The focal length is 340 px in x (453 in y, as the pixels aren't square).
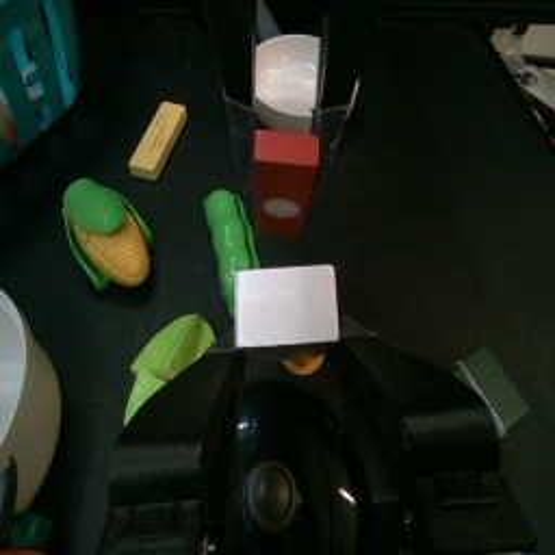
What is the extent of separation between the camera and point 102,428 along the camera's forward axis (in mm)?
217

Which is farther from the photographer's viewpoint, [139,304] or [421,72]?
[421,72]

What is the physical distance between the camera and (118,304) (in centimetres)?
25.5

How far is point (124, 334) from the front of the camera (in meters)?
0.245

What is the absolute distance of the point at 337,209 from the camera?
0.304m

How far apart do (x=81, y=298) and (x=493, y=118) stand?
0.427 m

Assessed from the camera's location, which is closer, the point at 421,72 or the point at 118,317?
the point at 118,317

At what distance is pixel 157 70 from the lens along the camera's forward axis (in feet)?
1.270

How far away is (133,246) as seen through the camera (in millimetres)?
246

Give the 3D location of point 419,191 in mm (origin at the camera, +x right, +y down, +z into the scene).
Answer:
(132, -62, 317)

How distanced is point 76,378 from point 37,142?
206 mm

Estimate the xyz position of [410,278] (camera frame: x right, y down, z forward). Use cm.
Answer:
(10.7, -0.1, 27.4)

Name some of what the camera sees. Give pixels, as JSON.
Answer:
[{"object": "egg block", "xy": [287, 306]}]

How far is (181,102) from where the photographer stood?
14.27 inches

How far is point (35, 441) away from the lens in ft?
0.586

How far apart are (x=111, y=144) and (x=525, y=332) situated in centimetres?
38.3

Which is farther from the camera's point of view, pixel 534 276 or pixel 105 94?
pixel 105 94
